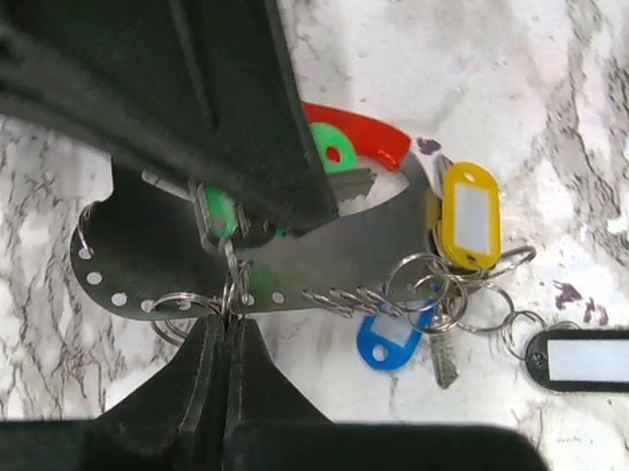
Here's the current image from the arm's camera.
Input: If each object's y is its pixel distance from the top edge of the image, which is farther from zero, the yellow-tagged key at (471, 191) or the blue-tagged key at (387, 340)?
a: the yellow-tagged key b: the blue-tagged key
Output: b
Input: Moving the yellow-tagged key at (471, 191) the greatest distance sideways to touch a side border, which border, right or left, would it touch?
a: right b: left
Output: b
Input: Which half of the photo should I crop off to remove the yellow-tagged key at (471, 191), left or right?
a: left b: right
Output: b
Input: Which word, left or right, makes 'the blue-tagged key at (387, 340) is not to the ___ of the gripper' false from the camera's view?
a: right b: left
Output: a
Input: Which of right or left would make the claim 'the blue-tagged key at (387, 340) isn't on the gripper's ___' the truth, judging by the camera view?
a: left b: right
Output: a
